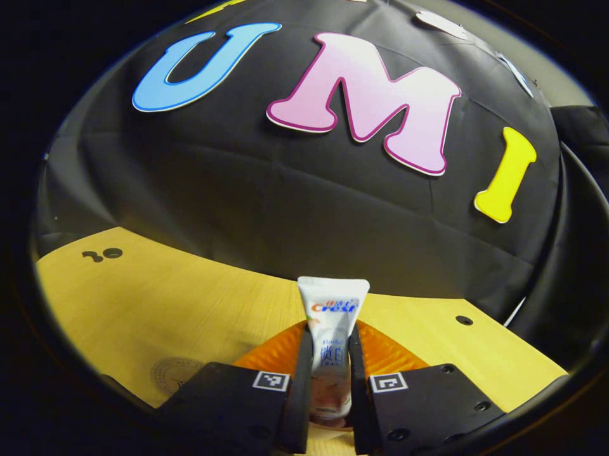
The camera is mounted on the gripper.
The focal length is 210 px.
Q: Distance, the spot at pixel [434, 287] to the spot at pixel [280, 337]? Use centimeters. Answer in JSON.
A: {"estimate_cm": 47.5}
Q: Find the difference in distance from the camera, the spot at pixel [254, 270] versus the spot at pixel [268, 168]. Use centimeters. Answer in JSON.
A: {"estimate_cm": 9.2}
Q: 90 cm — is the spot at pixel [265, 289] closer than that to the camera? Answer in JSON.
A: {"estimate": true}
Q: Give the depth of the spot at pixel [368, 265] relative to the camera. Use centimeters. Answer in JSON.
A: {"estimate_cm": 40.4}
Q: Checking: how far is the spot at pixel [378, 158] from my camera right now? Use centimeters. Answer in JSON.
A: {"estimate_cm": 31.8}
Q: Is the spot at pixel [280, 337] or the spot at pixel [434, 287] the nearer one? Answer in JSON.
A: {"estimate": "spot at pixel [280, 337]"}
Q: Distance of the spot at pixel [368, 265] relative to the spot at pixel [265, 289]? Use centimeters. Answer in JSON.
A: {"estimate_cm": 21.8}
